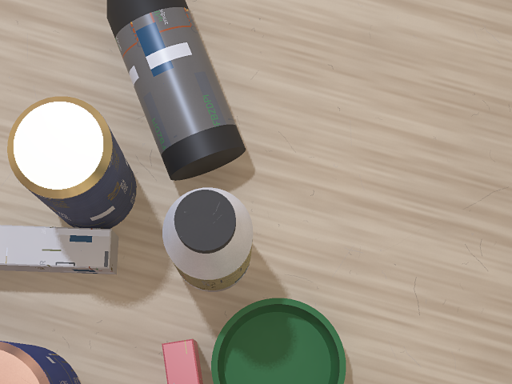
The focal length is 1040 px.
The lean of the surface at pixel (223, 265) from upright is 21°.
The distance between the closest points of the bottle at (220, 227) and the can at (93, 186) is 33mm.
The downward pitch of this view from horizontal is 80°.
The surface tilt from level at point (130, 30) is 35°.
